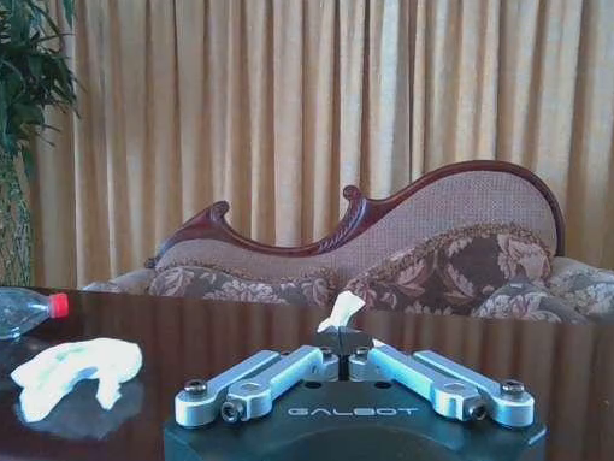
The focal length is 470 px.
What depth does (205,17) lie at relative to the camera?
8.083 ft

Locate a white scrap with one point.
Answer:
(343, 308)

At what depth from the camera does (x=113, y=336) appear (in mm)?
601

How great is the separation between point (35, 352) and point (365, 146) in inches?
78.11

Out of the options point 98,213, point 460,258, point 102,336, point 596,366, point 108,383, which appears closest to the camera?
point 108,383

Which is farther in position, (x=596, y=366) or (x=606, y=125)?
(x=606, y=125)

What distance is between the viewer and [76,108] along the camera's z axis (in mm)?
2627

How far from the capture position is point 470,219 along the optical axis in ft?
5.683

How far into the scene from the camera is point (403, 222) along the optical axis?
182.6 cm

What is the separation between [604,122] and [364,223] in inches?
50.11

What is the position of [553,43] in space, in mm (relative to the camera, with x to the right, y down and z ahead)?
(1155, -877, 2178)

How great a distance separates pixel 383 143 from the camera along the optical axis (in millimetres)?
2299

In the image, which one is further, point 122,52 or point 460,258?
point 122,52

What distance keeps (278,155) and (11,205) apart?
125.7 cm

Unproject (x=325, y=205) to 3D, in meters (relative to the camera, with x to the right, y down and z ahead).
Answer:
(0.098, -0.132, 2.445)

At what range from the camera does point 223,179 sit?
2.531 metres

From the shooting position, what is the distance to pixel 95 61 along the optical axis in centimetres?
257.9

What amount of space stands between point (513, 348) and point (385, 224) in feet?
4.271
